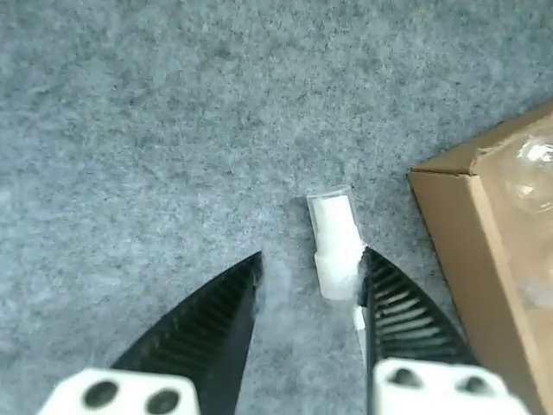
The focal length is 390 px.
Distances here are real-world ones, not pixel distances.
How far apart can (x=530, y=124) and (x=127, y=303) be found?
0.161m

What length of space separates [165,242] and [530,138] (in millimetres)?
167

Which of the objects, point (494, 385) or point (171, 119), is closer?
point (494, 385)

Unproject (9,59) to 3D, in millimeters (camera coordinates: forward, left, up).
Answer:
(134, 92, 51)

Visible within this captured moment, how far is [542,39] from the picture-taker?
179mm

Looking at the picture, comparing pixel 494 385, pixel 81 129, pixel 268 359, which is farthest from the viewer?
pixel 268 359

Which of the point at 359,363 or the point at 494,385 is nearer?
the point at 494,385

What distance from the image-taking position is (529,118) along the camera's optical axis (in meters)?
0.152

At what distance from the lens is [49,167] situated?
0.140 m

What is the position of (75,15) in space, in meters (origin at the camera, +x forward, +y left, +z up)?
(0.137, 0.071, 0.067)

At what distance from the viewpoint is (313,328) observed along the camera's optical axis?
0.553 feet

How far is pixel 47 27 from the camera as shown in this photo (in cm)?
13.6

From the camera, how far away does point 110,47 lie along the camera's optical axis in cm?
14.1

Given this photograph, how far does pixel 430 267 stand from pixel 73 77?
0.165 metres

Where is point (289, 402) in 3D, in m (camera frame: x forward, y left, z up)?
(0.170, -0.006, -0.085)

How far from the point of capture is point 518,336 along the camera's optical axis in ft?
0.470

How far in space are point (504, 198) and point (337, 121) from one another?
87 millimetres

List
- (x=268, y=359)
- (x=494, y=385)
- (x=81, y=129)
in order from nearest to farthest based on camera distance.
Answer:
(x=494, y=385) < (x=81, y=129) < (x=268, y=359)

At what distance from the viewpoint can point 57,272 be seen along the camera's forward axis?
144 mm

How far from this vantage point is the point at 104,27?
0.140 metres

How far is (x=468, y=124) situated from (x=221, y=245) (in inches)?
4.77

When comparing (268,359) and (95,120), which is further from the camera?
(268,359)

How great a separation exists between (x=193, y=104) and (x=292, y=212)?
0.189ft
